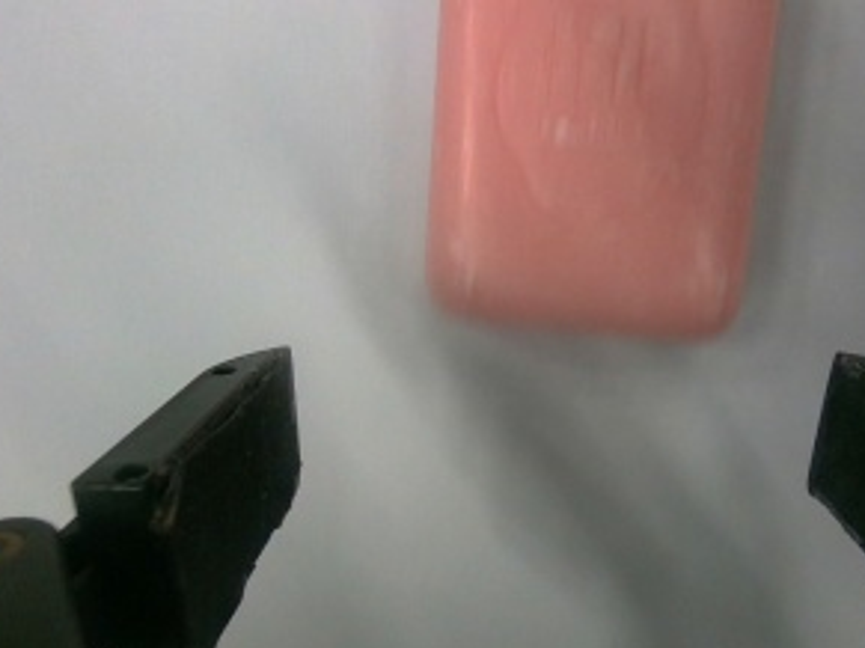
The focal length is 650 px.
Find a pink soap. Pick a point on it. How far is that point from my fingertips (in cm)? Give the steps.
Where the fingertips would meet: pixel (540, 394), depth ~ 11.2 cm
Pink soap: pixel (601, 93), depth ~ 9.7 cm
Forward = object depth - fingertip depth = 9.7 - 11.2 = -1.5 cm
Right of the fingertips ~ 0.8 cm
Down from the fingertips ~ -4.6 cm
Distance = sqrt(forward**2 + right**2 + down**2) = sqrt((-1.5)**2 + 0.8**2 + (-4.6)**2) = 4.9 cm
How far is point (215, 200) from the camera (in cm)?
13.6
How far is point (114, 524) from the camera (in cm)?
5.9
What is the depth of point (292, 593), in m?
0.150
